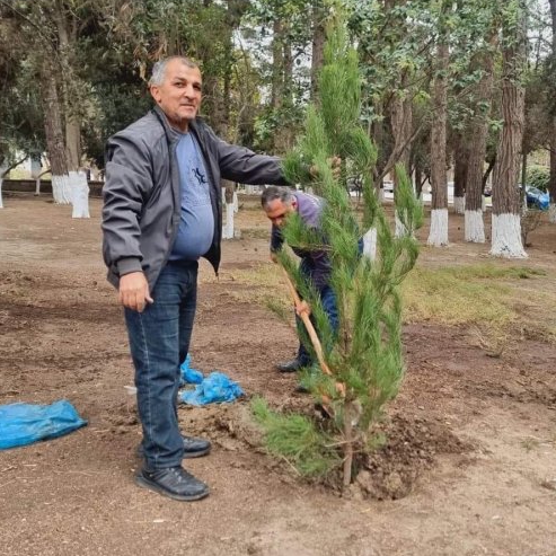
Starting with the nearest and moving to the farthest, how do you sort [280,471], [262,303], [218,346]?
[280,471], [218,346], [262,303]

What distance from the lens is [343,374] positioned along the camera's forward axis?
9.07 ft

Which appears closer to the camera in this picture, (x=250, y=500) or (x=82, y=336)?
(x=250, y=500)

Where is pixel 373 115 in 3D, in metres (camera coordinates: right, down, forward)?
(1.17, -1.98, 7.65)

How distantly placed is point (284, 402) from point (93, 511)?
156cm

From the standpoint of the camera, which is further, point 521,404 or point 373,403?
point 521,404

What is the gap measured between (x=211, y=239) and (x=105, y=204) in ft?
1.72

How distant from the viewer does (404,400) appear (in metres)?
4.18

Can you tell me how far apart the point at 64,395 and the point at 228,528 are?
2.06 meters

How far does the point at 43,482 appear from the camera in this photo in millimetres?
3002

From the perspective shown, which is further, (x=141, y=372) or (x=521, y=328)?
(x=521, y=328)

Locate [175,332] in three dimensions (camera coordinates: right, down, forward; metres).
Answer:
(-0.45, 0.23, 2.79)

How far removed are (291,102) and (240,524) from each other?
7.80 meters

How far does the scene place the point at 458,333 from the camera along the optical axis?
6467 millimetres

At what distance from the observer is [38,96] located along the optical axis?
26490mm

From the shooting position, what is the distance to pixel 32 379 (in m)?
4.62

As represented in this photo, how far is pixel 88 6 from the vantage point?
21.6 feet

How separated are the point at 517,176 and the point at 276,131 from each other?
18.1 feet

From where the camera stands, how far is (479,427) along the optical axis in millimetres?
3761

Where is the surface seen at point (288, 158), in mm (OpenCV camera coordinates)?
(47, -549, 2895)

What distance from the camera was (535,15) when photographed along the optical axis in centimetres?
1042

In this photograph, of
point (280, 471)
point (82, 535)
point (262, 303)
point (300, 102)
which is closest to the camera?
point (82, 535)

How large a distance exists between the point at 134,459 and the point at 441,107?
9.34m
